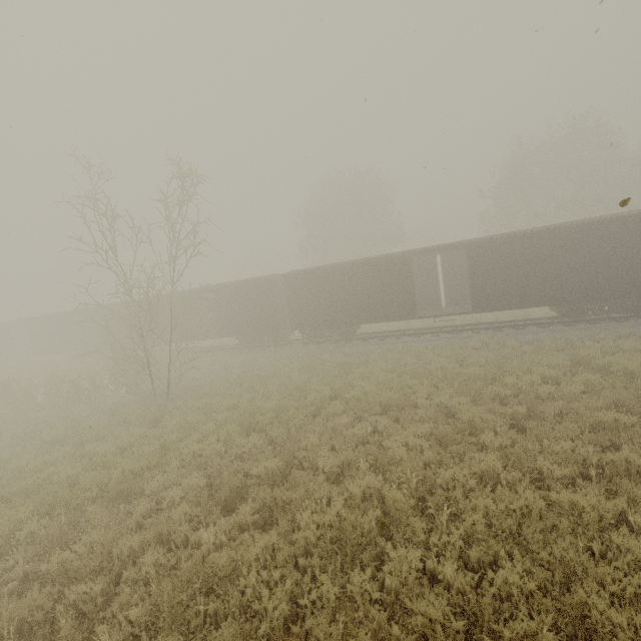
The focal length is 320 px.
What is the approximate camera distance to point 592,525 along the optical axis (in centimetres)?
466

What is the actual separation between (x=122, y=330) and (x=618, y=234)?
32.2 m

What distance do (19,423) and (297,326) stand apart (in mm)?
14047

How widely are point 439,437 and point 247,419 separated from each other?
19.0 feet

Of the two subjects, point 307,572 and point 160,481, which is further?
point 160,481

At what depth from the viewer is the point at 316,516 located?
18.0ft

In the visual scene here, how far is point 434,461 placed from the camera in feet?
21.9

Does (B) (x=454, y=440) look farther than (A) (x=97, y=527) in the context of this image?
Yes

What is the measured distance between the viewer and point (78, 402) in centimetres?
1578

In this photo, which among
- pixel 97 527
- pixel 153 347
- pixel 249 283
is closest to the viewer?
pixel 97 527

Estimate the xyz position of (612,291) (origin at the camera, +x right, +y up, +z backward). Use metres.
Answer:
(13.30, 1.30, -14.60)

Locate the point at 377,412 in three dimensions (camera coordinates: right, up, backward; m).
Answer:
(1.74, -2.82, -9.86)

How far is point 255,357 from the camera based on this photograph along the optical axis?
21141 mm

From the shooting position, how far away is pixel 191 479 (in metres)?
7.55

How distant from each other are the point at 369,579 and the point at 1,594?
5978 millimetres

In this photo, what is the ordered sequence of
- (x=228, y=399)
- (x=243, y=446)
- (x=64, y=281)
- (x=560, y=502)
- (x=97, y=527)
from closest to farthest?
(x=560, y=502) < (x=97, y=527) < (x=243, y=446) < (x=228, y=399) < (x=64, y=281)

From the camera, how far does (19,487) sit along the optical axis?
8.08 metres

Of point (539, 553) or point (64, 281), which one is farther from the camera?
point (64, 281)

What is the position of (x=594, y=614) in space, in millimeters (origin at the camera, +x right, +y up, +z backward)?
(2855, -3063, -3340)

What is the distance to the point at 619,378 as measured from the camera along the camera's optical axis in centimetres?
945

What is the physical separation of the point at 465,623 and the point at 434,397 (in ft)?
22.8

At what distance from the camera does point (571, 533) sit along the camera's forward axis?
15.9ft
